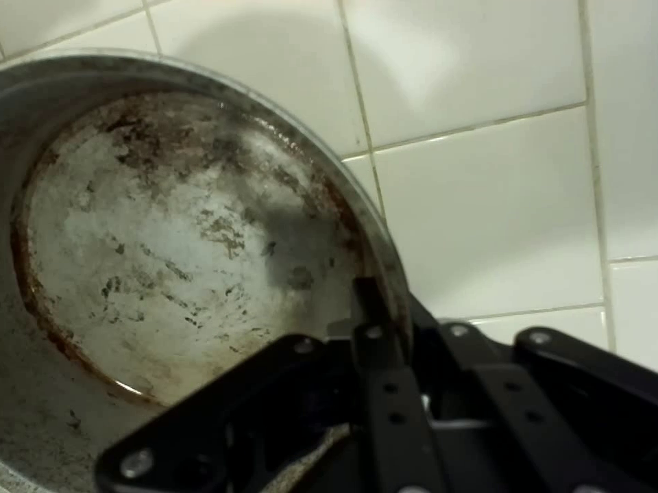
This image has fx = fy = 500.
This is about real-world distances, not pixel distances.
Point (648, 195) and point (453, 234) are 98 millimetres apart.
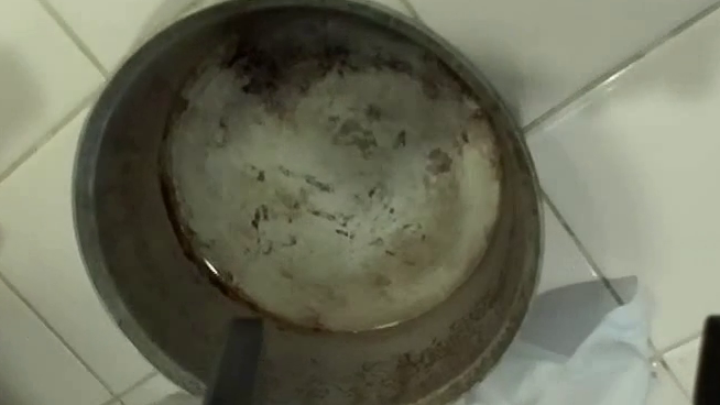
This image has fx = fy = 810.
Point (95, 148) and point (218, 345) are 95 millimetres apart.
